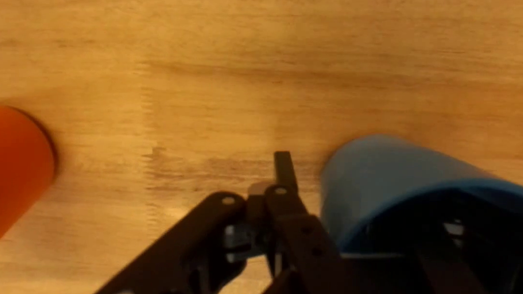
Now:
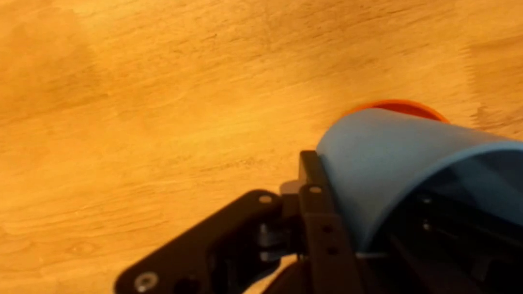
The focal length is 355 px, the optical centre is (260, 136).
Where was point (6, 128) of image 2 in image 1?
out of view
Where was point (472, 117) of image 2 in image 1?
[145, 158]
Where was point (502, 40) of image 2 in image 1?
[193, 65]
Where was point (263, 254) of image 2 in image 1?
on the gripper
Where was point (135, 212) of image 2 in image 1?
out of view
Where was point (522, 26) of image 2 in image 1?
[220, 54]
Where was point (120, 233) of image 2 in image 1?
out of view
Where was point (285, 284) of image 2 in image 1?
on the gripper
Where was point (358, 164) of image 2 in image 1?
moved
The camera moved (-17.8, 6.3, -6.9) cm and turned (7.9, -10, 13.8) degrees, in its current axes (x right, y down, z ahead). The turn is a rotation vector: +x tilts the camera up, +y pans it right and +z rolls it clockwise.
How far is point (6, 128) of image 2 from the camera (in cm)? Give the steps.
Match in image 1: out of view, so can't triangulate
Depth: about 33.0 cm
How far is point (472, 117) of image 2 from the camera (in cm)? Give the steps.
Match in image 1: (145, 158)
Lens distortion: small
Without the rotation = (145, 158) rotated by (-7.9, 10, -13.8) degrees = (222, 225)
Parallax in x = 222 - 472 = -250 px
Pixels from centre = 222 - 260 = -38 px
Depth = (focal length * move right - pixels from centre * move ahead) / parallax = (355 * (-17.8) - (-38) * (-6.9)) / (-250) = (-6319 - 262.2) / (-250) = -6581.2 / (-250) = 26.3 cm
